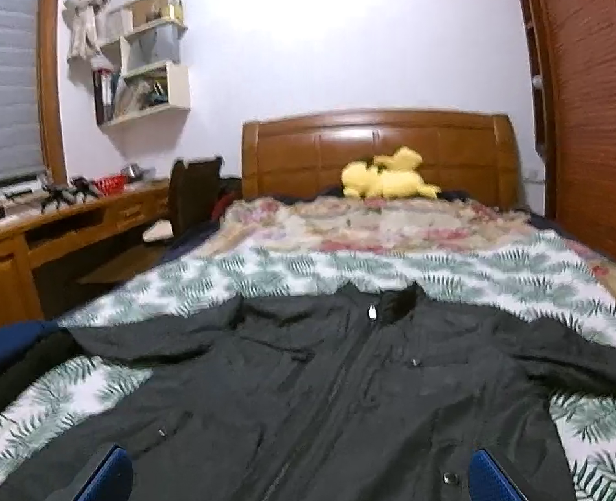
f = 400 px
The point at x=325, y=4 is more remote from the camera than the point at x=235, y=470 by 4.7 feet.
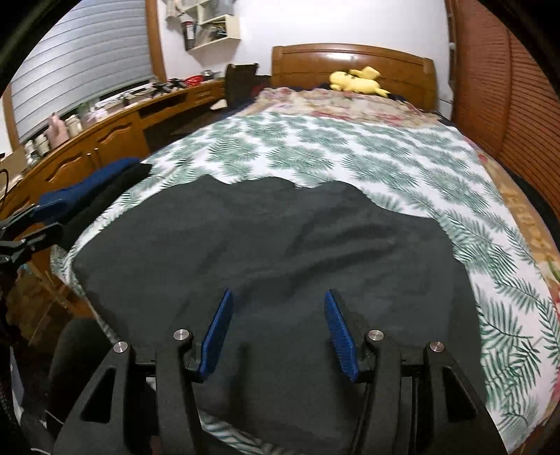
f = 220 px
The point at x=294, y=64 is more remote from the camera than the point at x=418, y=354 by 3.8 feet.
